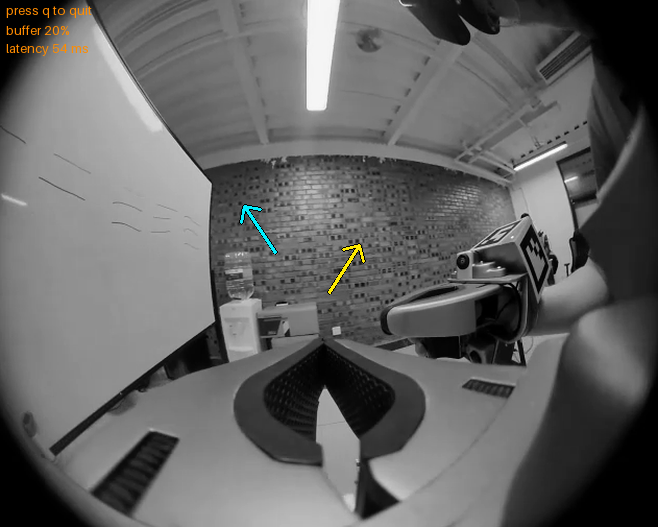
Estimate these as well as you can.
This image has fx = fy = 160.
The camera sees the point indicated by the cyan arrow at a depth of 1.53 m.
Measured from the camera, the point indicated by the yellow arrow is 1.71 m away.
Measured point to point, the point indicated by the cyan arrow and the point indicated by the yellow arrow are 1.35 m apart.
